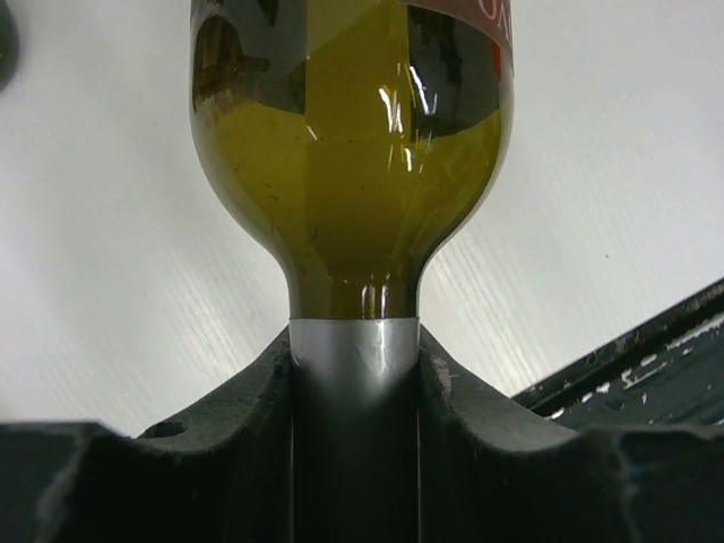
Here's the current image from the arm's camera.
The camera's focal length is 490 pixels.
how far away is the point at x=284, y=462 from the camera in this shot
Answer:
Approximately 10.2 cm
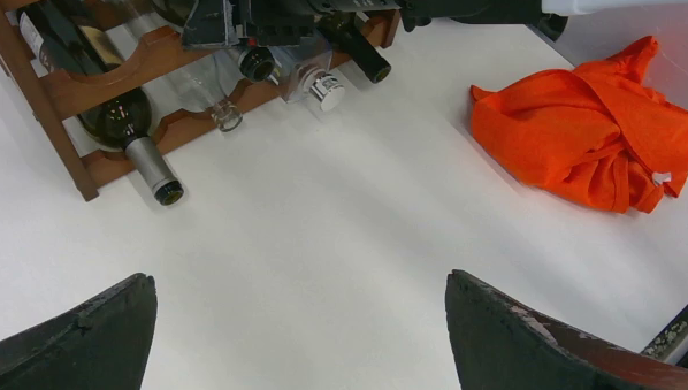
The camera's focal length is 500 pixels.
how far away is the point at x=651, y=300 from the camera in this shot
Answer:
Approximately 54.0 cm
